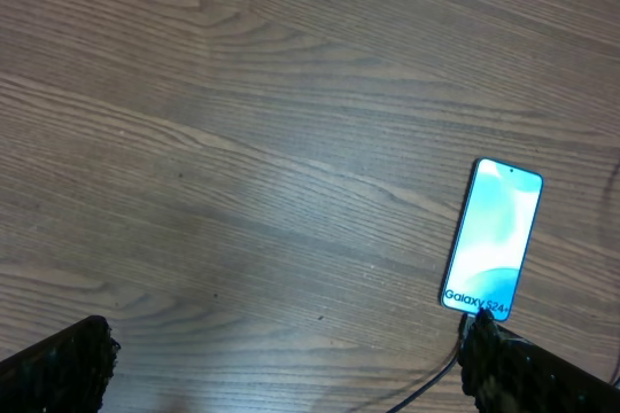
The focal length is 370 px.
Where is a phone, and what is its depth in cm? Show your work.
Position in the image: (504, 194)
Endpoints: (473, 313), (511, 165)
Apparent size = sqrt((511 - 473)^2 + (313 - 165)^2) = 153 px
Actual size ≈ 15.6 cm
Depth = focal length * actual size / apparent size = 370 * 15.6 / 153 = 37.7 cm
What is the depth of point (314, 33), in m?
0.370
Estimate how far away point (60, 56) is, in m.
0.344
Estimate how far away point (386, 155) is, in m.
0.376
